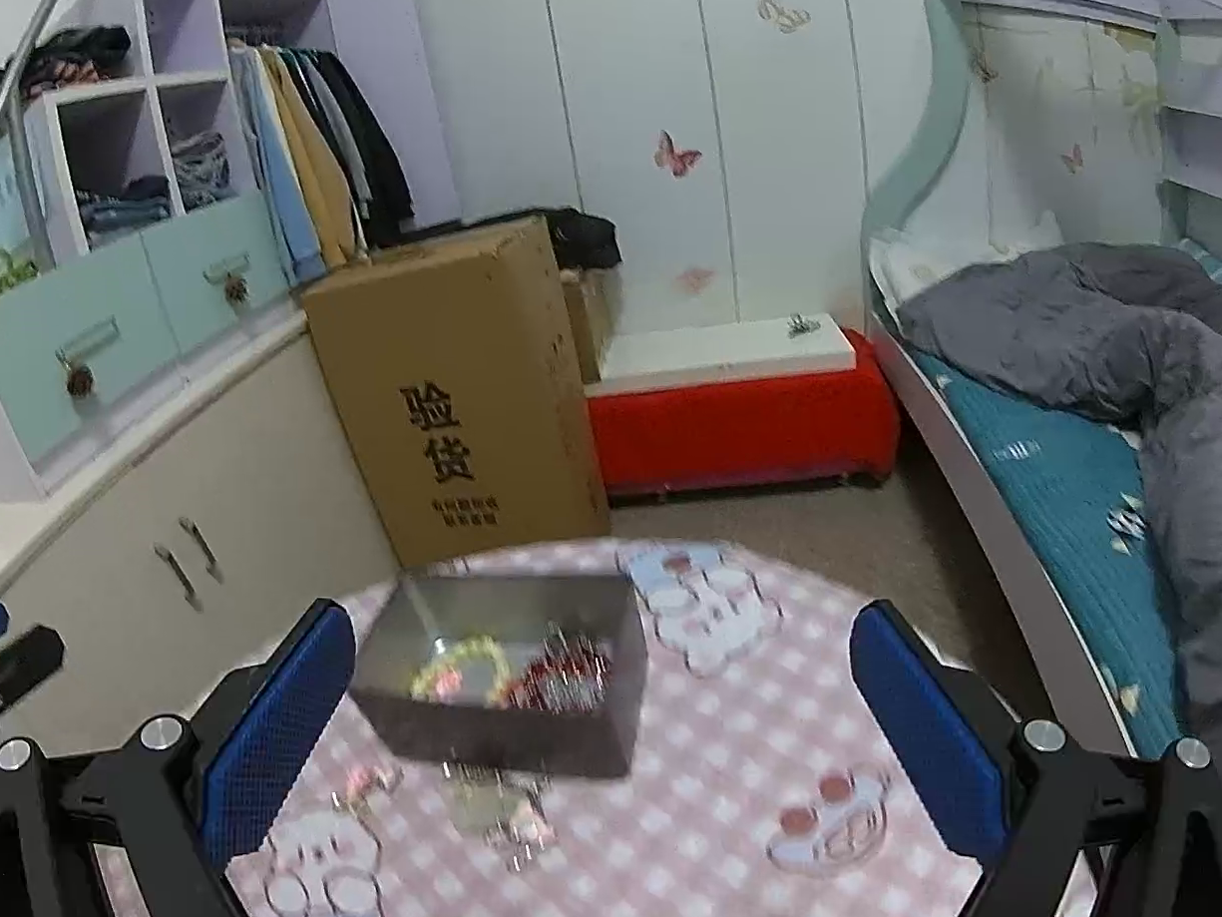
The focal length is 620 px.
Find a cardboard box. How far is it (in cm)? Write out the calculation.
Position in the image: (588, 293)
Endpoints: (588, 270), (588, 383)
Apparent span = 383 - 270 = 113 px
Real span ~ 28.5 cm
Distance from the camera = focal length * real span / apparent span = 620 * 28.5 / 113 = 156.4 cm
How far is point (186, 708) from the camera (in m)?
0.711
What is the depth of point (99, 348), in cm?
72.1
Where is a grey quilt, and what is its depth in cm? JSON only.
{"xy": [1091, 338], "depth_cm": 87.3}
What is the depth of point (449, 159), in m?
1.529
